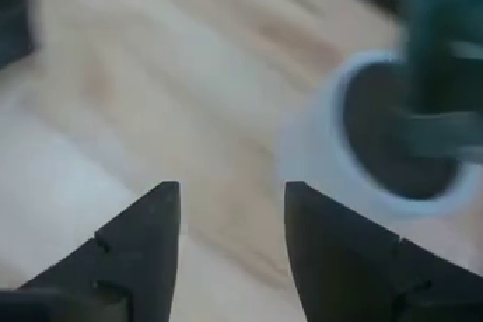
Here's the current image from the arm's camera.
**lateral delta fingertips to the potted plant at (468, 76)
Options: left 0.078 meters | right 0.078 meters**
right 0.078 meters

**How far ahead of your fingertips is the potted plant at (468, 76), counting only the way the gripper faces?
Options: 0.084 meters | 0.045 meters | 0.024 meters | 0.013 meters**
0.045 meters

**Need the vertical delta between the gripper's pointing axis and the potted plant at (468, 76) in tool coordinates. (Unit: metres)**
Up 0.018 meters

